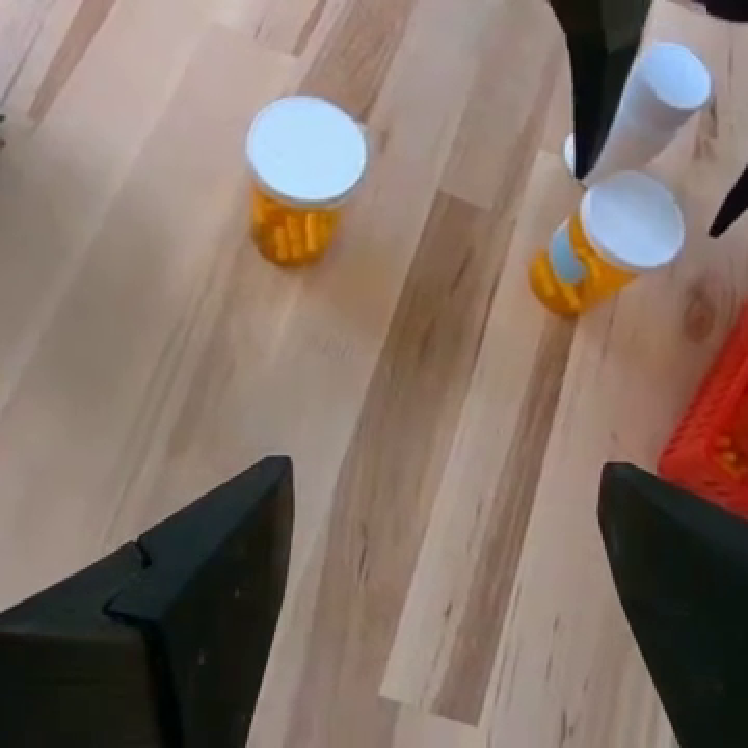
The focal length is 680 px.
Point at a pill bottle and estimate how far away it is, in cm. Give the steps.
Pixel: (304, 138)
Opposite edges: (254, 180), (360, 180)
Size in pixels = 360 - 254 = 106 px
Physical size ~ 3.9 cm
Depth = focal length * physical size / size in pixels = 680 * 3.9 / 106 = 25.0 cm
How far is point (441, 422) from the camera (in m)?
0.304
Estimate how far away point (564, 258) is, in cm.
30.2
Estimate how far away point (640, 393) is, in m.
0.332
